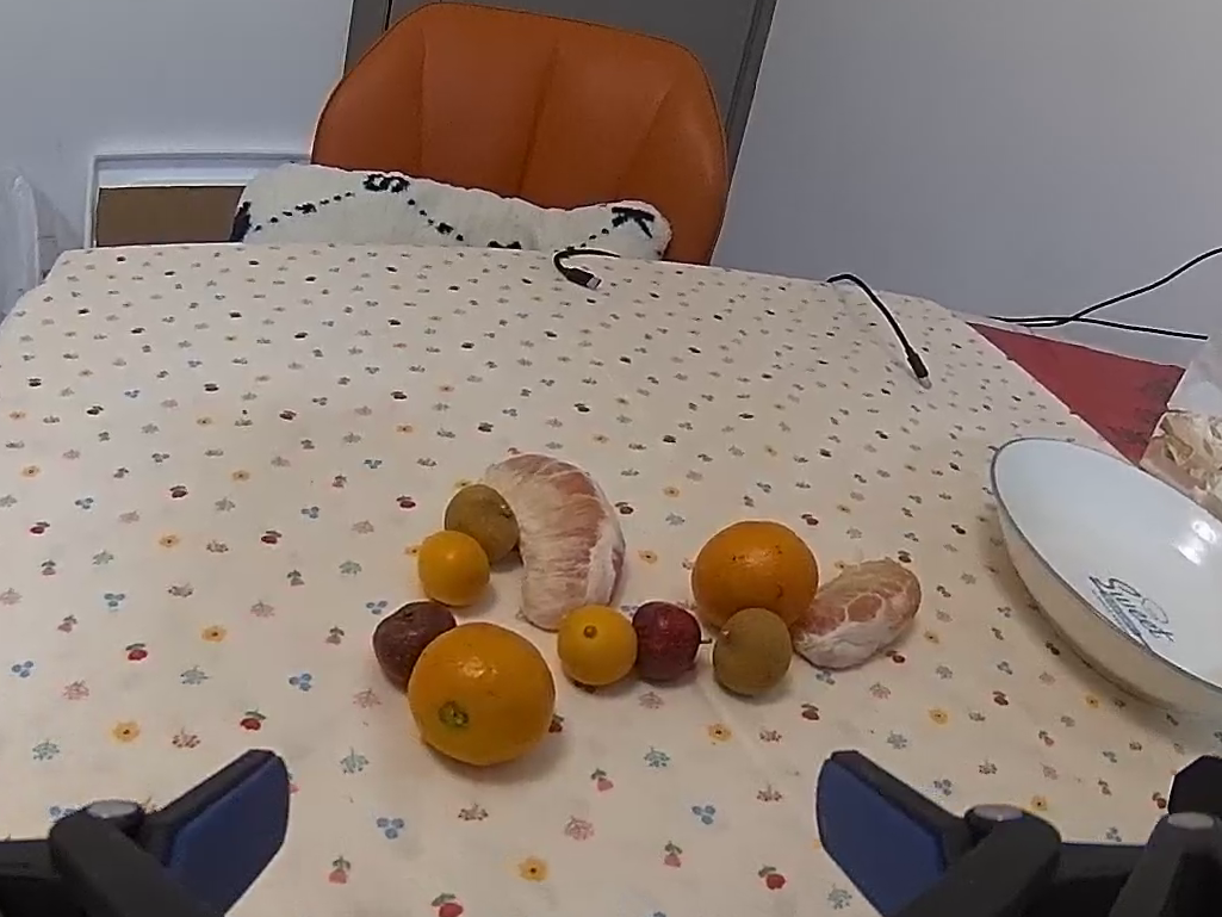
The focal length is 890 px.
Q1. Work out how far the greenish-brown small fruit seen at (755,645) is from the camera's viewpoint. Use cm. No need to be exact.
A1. The z-distance from the camera to the greenish-brown small fruit seen at (755,645) is 28cm.

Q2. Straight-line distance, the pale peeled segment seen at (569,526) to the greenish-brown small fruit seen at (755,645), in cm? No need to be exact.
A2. The actual distance between the pale peeled segment seen at (569,526) and the greenish-brown small fruit seen at (755,645) is close to 8cm.

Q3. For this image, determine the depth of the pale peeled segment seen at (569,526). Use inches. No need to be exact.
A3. The pale peeled segment seen at (569,526) has a depth from the camera of 13in.

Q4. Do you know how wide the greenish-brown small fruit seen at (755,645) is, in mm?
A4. The greenish-brown small fruit seen at (755,645) measures 26mm across.

